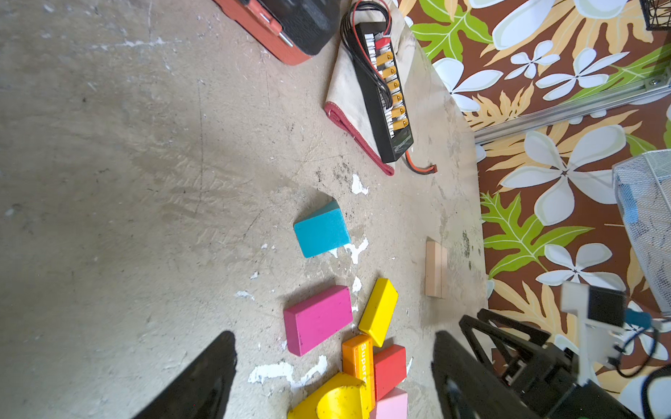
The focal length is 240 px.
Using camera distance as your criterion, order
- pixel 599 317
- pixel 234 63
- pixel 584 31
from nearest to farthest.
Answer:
pixel 234 63
pixel 599 317
pixel 584 31

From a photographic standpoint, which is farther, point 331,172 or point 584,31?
point 584,31

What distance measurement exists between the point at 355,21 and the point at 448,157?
35.4cm

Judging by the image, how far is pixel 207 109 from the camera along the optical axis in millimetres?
159

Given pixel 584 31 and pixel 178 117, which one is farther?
pixel 584 31

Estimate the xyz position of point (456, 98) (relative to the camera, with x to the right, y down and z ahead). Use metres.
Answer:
(0.325, -0.278, 0.652)

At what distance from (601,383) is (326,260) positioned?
69.5 centimetres

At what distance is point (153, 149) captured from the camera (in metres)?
0.134

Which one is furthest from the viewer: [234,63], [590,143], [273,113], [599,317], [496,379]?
[590,143]

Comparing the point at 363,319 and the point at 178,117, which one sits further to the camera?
the point at 363,319

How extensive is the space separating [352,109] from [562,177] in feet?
2.236

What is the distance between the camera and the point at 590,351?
0.239m

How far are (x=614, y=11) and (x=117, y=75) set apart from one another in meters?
0.724

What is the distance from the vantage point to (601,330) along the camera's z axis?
0.784 ft

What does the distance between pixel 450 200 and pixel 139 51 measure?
1.625 feet

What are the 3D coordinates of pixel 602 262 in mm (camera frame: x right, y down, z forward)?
(598, 111, 547)

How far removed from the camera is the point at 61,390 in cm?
10.2

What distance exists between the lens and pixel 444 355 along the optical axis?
87 mm

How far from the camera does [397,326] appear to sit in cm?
29.8

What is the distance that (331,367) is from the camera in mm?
213

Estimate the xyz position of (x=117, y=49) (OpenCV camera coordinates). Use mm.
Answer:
(-114, -78, 128)

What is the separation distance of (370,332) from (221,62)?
244mm

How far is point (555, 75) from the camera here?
1.854ft
